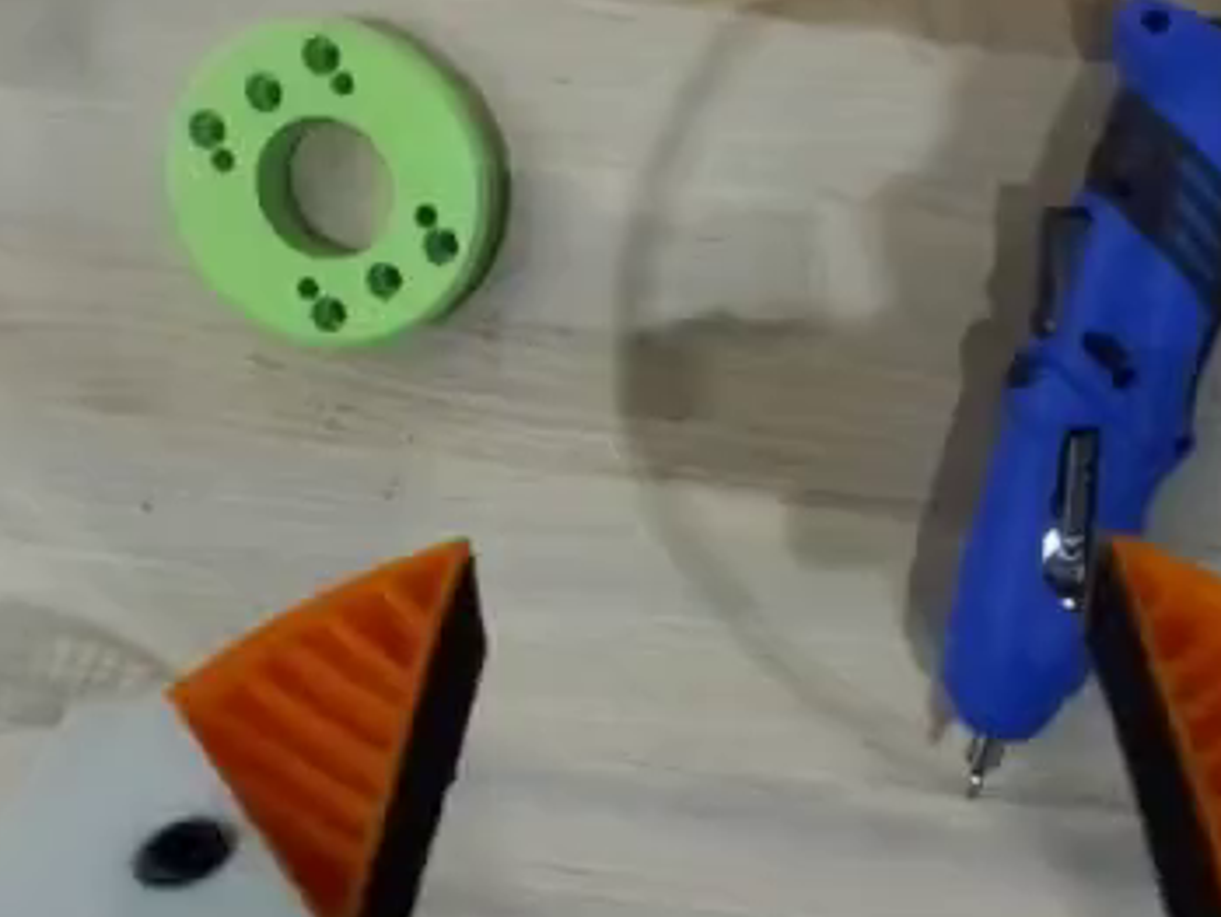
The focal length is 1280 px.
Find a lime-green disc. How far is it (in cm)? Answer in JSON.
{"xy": [302, 75], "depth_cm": 34.1}
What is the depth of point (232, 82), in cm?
34.3
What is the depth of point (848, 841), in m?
0.421
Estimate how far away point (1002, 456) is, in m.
0.350
